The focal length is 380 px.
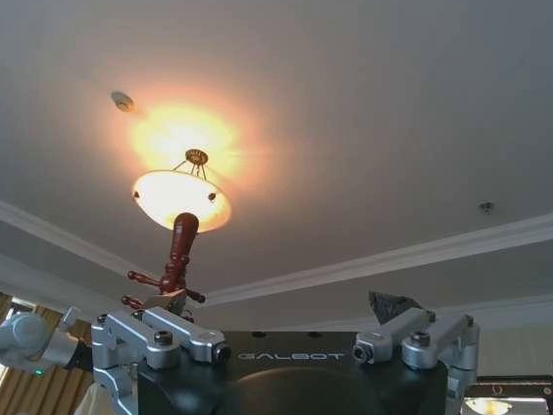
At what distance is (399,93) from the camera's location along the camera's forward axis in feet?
6.11

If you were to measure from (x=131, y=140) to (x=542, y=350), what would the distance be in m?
3.38

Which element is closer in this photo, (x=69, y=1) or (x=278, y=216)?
(x=69, y=1)

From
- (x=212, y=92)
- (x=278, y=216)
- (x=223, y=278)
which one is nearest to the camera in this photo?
(x=212, y=92)

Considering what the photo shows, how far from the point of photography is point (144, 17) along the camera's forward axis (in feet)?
5.43

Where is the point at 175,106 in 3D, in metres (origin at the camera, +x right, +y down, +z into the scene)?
(-0.547, -0.550, 2.066)

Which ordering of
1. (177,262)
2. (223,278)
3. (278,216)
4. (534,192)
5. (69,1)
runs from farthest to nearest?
(223,278)
(278,216)
(534,192)
(69,1)
(177,262)

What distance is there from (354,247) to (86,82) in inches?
86.82

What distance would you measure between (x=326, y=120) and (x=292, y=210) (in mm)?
887

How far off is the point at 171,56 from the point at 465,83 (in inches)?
54.03

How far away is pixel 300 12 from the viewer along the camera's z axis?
157.5cm

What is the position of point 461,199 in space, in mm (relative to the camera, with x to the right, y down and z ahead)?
(1165, -50, 2467)

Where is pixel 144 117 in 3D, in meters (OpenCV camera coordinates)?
(-0.752, -0.515, 2.155)

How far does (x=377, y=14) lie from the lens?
5.092 feet

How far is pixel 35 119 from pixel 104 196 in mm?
794

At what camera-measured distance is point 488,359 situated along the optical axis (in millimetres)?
3212

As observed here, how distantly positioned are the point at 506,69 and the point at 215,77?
1.31 metres

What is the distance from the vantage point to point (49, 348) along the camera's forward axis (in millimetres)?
767

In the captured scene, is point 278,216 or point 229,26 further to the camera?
point 278,216

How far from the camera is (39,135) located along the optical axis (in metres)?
2.38

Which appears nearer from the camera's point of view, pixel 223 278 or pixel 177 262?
pixel 177 262

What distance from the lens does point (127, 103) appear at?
81.24 inches

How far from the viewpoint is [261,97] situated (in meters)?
1.96
